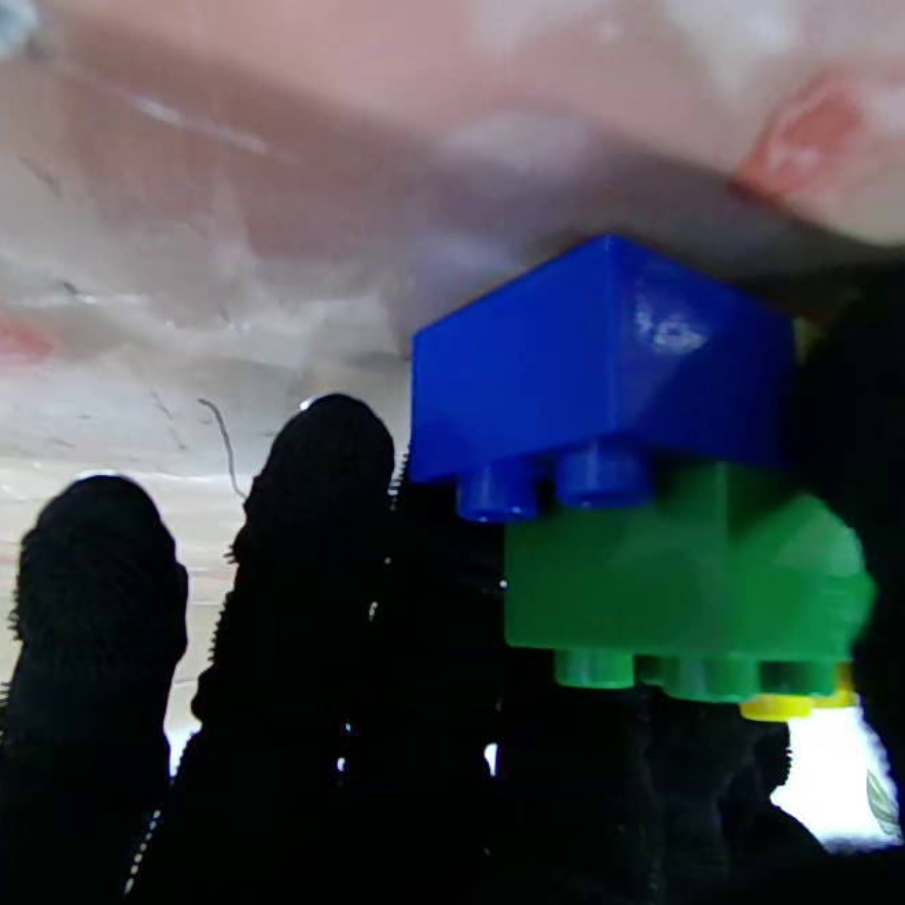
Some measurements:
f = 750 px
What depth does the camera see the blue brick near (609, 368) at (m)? About 0.07 m
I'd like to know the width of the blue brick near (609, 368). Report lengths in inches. About 1 in
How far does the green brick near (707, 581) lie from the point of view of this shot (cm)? About 7 cm
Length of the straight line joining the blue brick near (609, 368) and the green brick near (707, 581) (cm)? About 2 cm
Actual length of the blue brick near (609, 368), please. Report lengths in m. About 0.04 m
